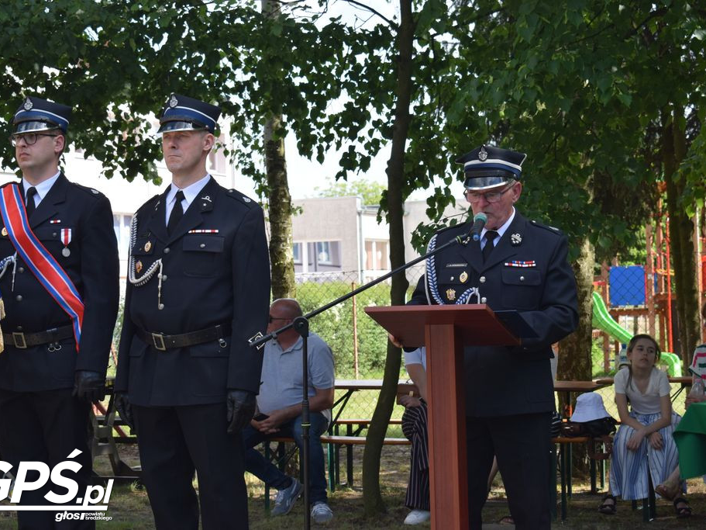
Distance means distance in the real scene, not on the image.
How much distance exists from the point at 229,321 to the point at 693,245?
1285 centimetres

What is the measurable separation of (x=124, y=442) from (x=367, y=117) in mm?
3970

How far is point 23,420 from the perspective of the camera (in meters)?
8.22

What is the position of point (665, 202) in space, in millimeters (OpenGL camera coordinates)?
(4279, 849, -25288)

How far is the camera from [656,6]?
43.5 ft

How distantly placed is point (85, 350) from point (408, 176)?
20.6 ft

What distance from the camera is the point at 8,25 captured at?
41.8 feet

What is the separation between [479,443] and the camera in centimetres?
771

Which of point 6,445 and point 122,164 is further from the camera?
point 122,164

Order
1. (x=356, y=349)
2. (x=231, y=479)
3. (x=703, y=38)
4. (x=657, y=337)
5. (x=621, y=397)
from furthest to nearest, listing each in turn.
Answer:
(x=657, y=337), (x=356, y=349), (x=621, y=397), (x=703, y=38), (x=231, y=479)

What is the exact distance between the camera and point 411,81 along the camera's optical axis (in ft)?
46.3

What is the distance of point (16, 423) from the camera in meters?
8.20

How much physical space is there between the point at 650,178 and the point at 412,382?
2.44 meters

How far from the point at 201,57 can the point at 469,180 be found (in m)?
6.78

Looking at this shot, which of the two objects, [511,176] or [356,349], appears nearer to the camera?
[511,176]

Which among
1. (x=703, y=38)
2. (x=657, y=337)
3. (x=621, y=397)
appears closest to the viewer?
(x=703, y=38)

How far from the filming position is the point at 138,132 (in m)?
17.3

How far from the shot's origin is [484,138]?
13.5 m

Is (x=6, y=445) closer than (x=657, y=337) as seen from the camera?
Yes

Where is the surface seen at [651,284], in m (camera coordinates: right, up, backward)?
(5.83, -0.38, -36.06)

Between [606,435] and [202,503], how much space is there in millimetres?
6516

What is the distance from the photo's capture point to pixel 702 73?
1278 cm

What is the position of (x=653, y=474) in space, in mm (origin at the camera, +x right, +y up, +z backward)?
(2077, -1446, -12751)
